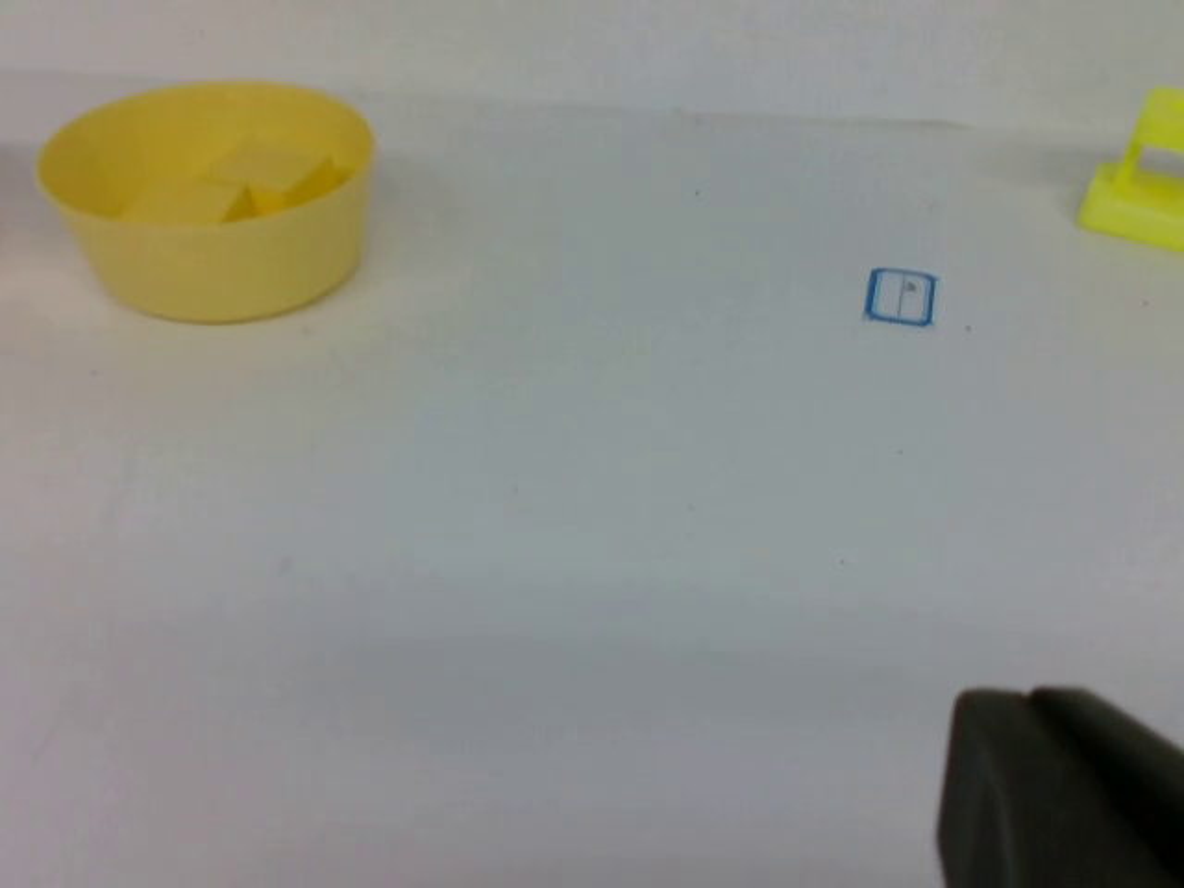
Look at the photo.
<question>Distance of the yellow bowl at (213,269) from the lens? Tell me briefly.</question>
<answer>About 41.3 cm from the camera.</answer>
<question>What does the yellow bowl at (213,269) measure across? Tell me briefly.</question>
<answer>Somewhere near 11.4 cm.</answer>
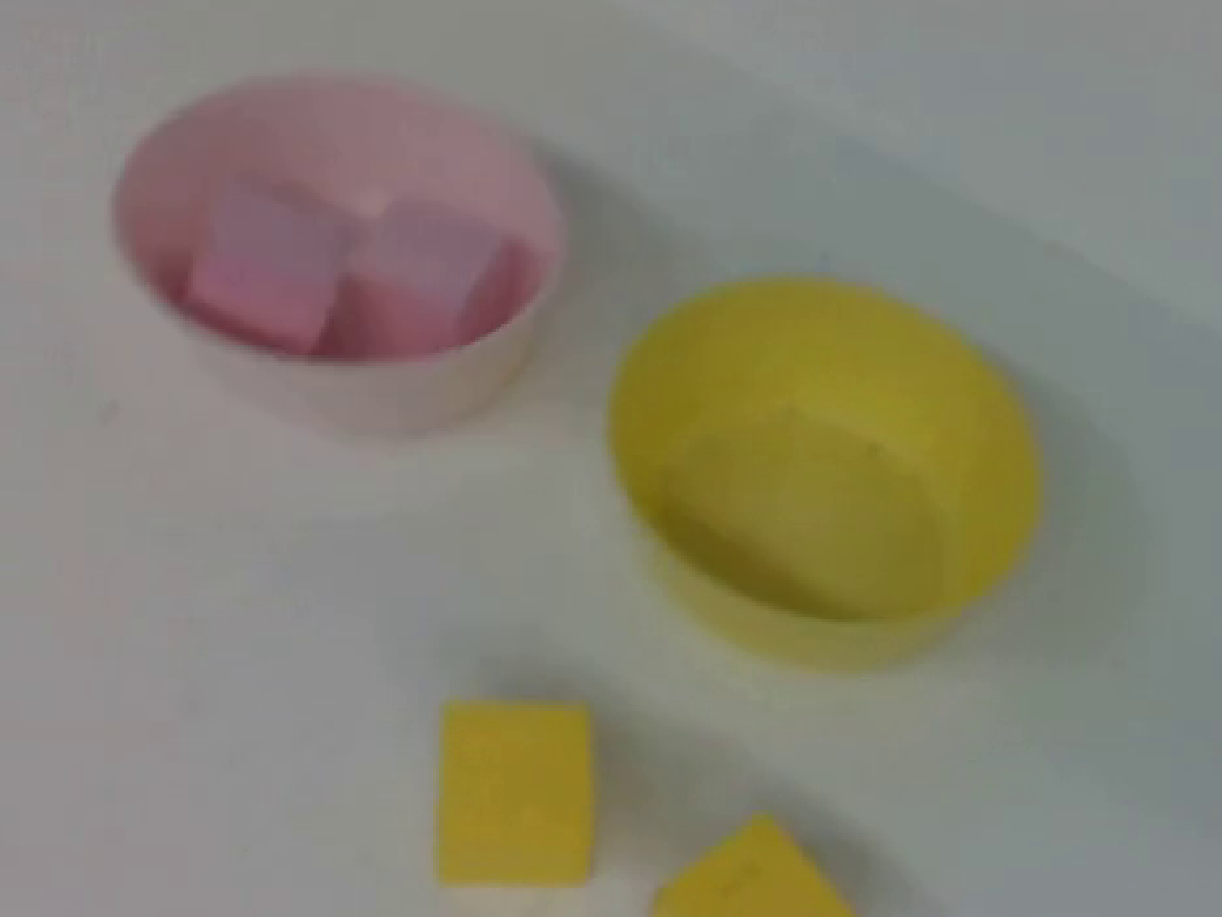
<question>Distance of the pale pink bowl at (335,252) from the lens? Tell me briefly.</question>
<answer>About 49.8 cm from the camera.</answer>
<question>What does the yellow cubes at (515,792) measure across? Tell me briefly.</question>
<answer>Somewhere near 3.8 cm.</answer>
